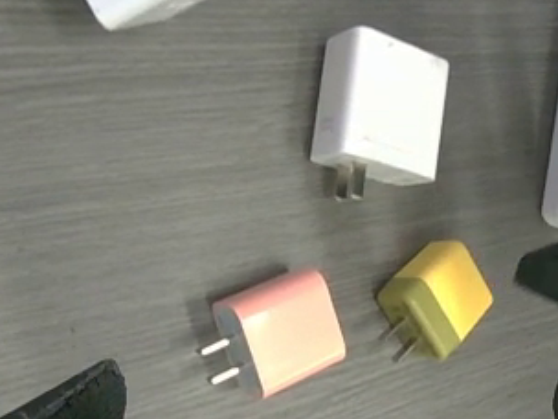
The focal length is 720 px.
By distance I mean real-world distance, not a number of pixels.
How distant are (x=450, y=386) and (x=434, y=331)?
52mm

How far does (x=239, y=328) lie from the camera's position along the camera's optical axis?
0.282m

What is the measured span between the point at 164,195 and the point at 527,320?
21.9 cm

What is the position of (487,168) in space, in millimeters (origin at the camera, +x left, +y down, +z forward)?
(-112, -22, 384)

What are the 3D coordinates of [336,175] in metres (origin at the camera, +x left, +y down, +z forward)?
(-0.027, -0.015, 0.336)

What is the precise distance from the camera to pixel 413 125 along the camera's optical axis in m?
0.321

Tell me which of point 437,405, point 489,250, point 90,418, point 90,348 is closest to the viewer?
point 90,418

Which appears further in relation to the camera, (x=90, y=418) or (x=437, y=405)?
(x=437, y=405)

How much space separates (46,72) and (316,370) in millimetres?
153

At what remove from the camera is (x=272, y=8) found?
32.7 cm

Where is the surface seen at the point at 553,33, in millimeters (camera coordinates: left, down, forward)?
(-159, -101, 414)

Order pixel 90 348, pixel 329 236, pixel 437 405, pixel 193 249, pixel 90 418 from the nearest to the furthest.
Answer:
1. pixel 90 418
2. pixel 90 348
3. pixel 193 249
4. pixel 329 236
5. pixel 437 405

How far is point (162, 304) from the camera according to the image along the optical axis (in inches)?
11.56

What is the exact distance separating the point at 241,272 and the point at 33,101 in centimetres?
10.3

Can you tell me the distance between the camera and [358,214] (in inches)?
13.44

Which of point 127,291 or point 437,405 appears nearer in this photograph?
point 127,291

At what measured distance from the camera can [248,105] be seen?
31.8 centimetres

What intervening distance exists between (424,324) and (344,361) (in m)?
0.042

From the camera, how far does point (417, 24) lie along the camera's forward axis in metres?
0.366

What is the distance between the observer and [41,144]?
277mm

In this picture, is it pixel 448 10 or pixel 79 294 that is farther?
pixel 448 10

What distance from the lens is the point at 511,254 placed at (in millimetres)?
389

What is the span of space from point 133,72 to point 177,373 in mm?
120
